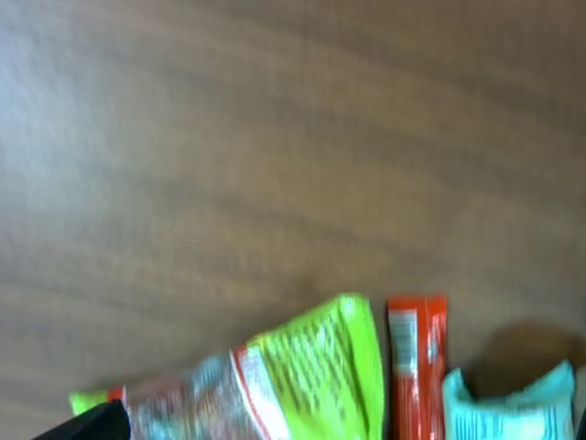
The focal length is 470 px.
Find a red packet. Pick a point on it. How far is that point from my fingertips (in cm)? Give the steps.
Where the fingertips would meet: at (351, 427), depth ≈ 9.5 cm
Red packet: at (416, 310), depth ≈ 26.8 cm
Forward = object depth - fingertip depth = 26.8 - 9.5 = 17.3 cm
Right of the fingertips ≈ 3.7 cm
Down from the fingertips ≈ -0.4 cm
Total distance = √(forward² + right² + down²) = √(17.3² + 3.7² + (-0.4)²) = 17.7 cm
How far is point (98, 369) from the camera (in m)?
0.26
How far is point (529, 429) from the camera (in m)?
0.24
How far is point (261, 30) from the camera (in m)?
0.25
